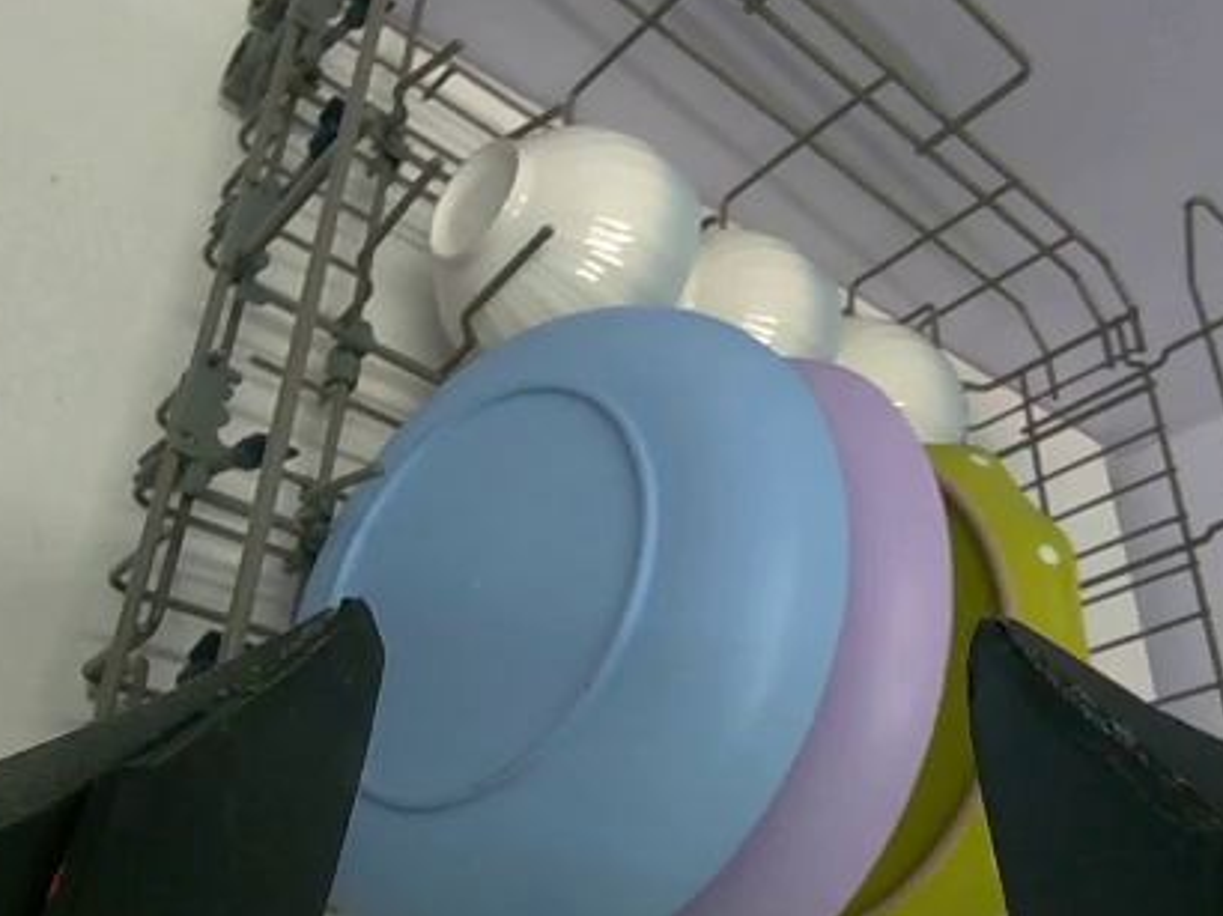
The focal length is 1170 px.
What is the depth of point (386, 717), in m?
0.305
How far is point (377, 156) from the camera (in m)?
0.476
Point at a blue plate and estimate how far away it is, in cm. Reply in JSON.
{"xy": [595, 544], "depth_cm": 29.1}
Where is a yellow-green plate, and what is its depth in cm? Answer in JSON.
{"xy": [929, 896], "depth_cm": 31.5}
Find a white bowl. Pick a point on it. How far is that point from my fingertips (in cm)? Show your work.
Where the fingertips would meet: pixel (667, 638), depth ~ 14.9 cm
White bowl: pixel (621, 210), depth ~ 42.5 cm
Forward = object depth - fingertip depth = 42.5 - 14.9 = 27.6 cm
Right of the fingertips ~ -2.8 cm
Down from the fingertips ~ -12.3 cm
Distance = sqrt(forward**2 + right**2 + down**2) = sqrt(27.6**2 + (-2.8)**2 + (-12.3)**2) = 30.3 cm
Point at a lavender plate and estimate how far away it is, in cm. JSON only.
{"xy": [809, 851], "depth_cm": 27.1}
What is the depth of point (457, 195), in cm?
44.9
